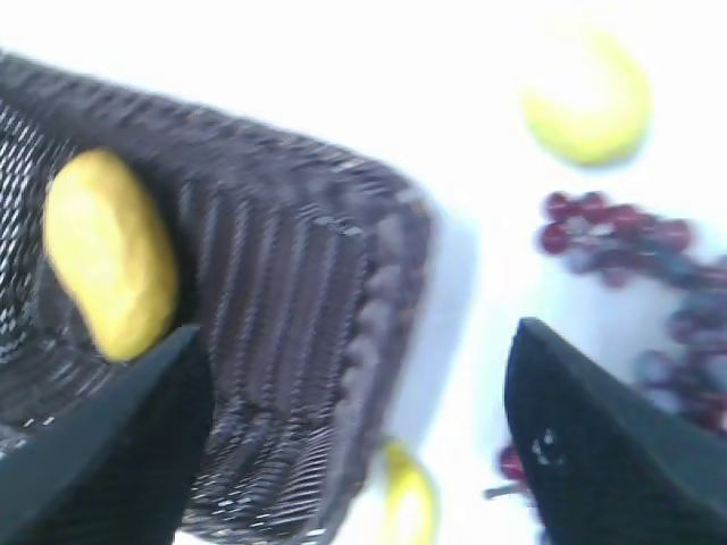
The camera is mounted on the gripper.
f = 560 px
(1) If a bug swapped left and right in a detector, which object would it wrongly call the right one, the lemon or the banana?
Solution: the banana
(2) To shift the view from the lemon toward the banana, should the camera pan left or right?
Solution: left
